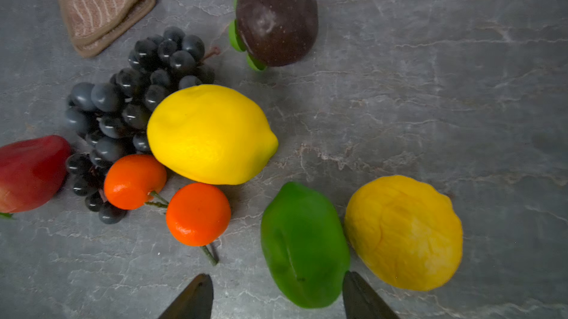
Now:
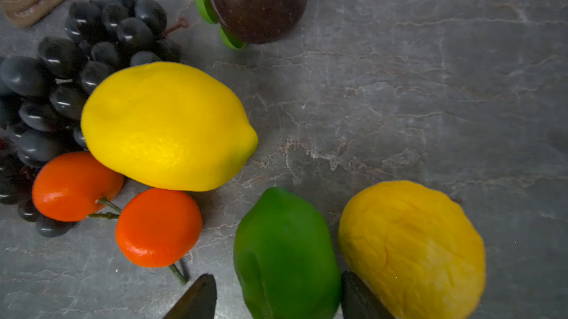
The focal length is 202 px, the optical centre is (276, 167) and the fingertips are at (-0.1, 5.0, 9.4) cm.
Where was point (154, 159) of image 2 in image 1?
[202, 157]
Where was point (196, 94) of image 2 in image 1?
[232, 108]
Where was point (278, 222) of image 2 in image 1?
[298, 205]
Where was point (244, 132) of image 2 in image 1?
[268, 137]
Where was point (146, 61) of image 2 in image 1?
[192, 84]
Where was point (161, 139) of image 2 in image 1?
[209, 141]
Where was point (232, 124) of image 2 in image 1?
[259, 130]
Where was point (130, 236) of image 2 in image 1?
[178, 218]
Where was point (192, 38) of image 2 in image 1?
[222, 62]
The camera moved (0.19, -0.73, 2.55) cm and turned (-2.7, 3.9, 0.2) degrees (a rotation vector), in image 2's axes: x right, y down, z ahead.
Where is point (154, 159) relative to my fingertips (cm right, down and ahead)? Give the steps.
Same point in image 1: (202, 157)
Lens distortion: small
Corrected for the turn = (202, 157) rotated by (2.7, -3.9, -0.2) degrees = (186, 147)
Disparity in x = 186 - 154 = 32 px
Pixels from centre = 186 - 276 = -90 px
Depth = (focal length * move right - pixels from centre * move ahead) / disparity = (202 * 0.19 - (-90) * 2.55) / 32 = (38.38 - (-229.5)) / 32 = 267.88 / 32 = 8.4 cm
Right of the camera = (x - centre x) * depth / focal length = (154 - 276) * 8.4 / 202 = -5.1 cm
Down from the camera = (y - centre y) * depth / focal length = (159 - 167) * 8.4 / 202 = -0.3 cm
From the fingertips = (right, down, depth) - fingertips = (-5.1, -0.3, 8.4) - (-0.1, 5.0, 9.4) = (-5.0, -5.3, -1.0) cm
Between the fingers? no
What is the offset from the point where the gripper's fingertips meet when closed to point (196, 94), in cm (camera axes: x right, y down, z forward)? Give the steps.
Same point in image 1: (232, 108)
Lens distortion: small
Corrected for the turn = (232, 108) rotated by (2.7, -3.9, -0.2) degrees = (216, 97)
Disparity in x = 216 - 196 = 20 px
Pixels from centre = 216 - 276 = -60 px
Depth = (focal length * move right - pixels from centre * move ahead) / disparity = (202 * 0.19 - (-60) * 2.55) / 20 = (38.38 - (-153)) / 20 = 191.38 / 20 = 9.6 cm
Right of the camera ≈ -3.8 cm
Down from the camera ≈ -3.3 cm
From the fingertips = (right, down, depth) - fingertips = (-3.8, -3.3, 9.6) - (-0.1, 5.0, 9.4) = (-3.7, -8.3, 0.2) cm
Between the fingers? no
